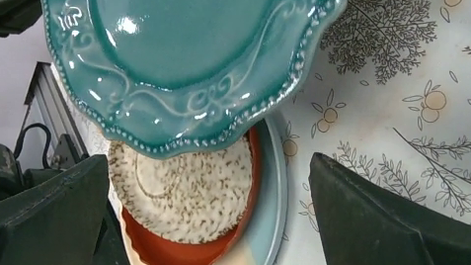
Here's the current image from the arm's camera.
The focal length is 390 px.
Query: Need the left-right offset of the teal plate at (191, 11) wrt the fingertips. (Unit: centimeters)
Result: It comes to 1.0 cm left.
Query: Forward distance along the gripper's pointing direction, fingertips to the teal plate at (191, 11) in centimeters?
Result: 8.9 cm from the fingertips.
